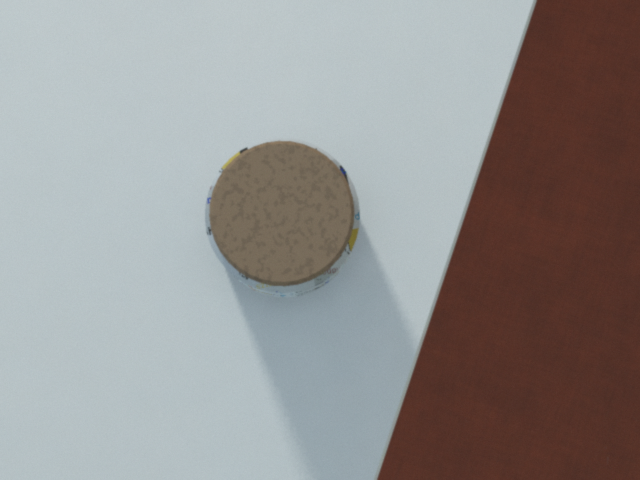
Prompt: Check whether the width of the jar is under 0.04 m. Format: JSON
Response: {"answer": false}

